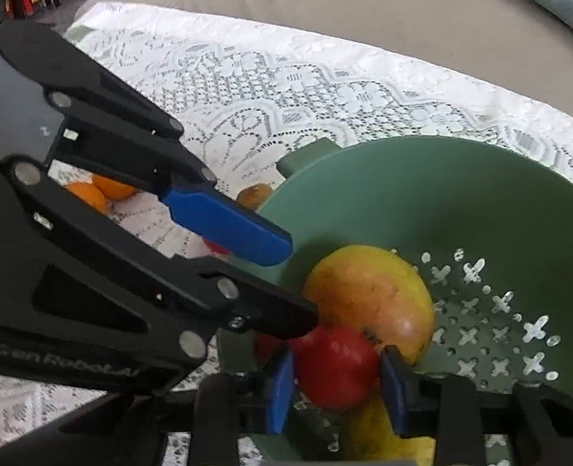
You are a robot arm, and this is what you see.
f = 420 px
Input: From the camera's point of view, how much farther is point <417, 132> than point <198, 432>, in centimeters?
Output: Along the depth axis, point <417, 132> lies beyond point <198, 432> by 27.9 centimetres.
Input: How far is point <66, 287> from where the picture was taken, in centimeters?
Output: Measured from the camera, point <66, 287> is 7.9 centimetres away.
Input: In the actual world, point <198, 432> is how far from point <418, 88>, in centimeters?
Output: Taking depth into account, point <198, 432> and point <418, 88> are 40.2 centimetres apart.
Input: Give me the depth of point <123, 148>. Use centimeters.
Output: From the viewpoint of this photo, point <123, 148> is 13.5 centimetres away.
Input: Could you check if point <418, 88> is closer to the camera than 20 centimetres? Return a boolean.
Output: False
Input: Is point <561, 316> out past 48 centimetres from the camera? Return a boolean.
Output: False
